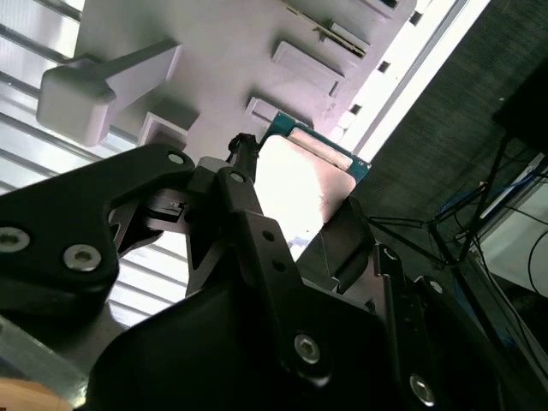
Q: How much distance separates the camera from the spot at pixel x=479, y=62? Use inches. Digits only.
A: 40.5
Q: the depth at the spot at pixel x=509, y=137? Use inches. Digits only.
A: 43.9
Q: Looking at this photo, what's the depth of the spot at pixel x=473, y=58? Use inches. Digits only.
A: 40.3
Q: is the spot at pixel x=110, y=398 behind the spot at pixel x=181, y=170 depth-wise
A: No
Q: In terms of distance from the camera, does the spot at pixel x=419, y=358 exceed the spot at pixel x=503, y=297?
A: No
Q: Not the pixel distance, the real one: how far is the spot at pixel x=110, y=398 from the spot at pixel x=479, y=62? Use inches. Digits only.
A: 49.8
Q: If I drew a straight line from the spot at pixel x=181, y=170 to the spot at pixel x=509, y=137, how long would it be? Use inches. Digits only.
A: 51.8
